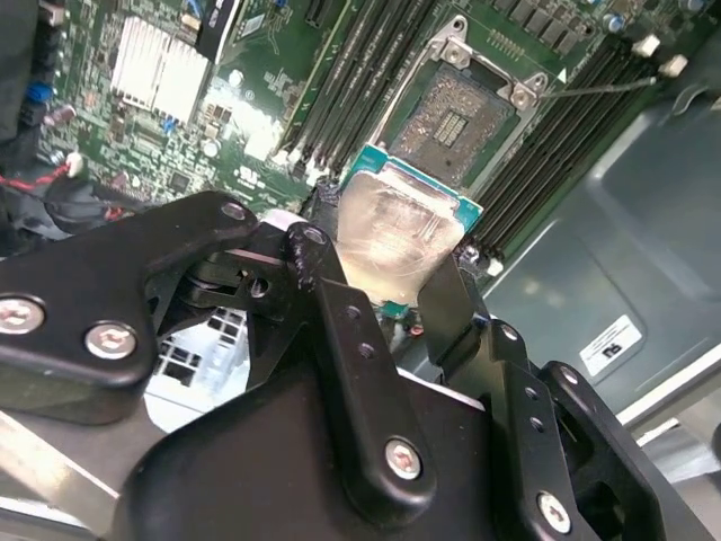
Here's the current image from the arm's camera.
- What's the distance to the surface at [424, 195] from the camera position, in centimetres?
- 14.0 centimetres
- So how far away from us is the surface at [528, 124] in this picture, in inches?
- 10.3 inches
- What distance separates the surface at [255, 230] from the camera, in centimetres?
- 10.9 centimetres
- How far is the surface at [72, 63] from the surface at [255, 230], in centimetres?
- 21.9 centimetres
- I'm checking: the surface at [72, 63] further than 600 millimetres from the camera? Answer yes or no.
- no
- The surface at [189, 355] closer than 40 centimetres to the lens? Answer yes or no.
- yes
